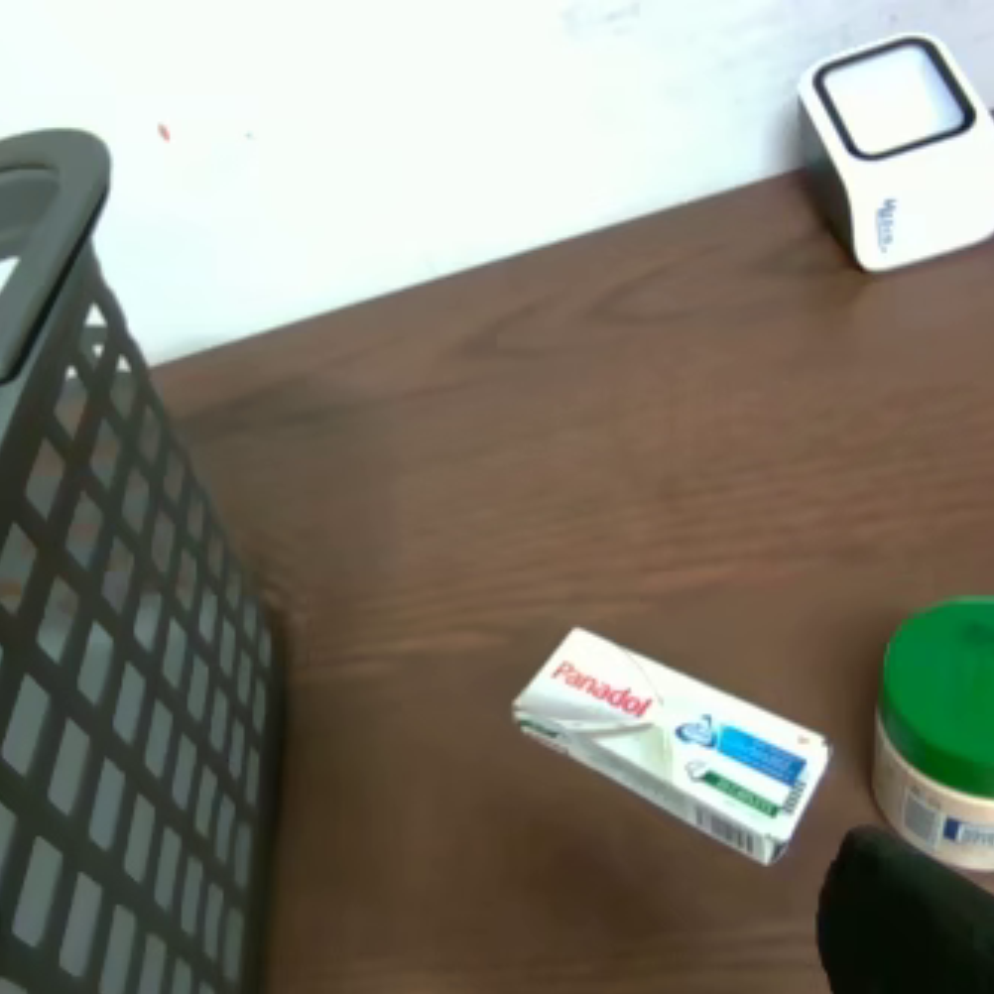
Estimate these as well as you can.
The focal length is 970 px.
Query: camera to the green-lidded jar located at (992, 700) distance pls
Tell me briefly.
Result: Looks like 30.6 cm.
Query: camera to the white barcode scanner located at (909, 153) distance pls
Tell me briefly.
Result: Looks like 54.0 cm.
Query: camera to the white Panadol box located at (683, 742) distance pls
Tell me briefly.
Result: Looks like 38.8 cm.
Query: What's the white Panadol box located at (683, 742)'s width? Tell me briefly.
Result: About 5.1 cm, judging by the image.
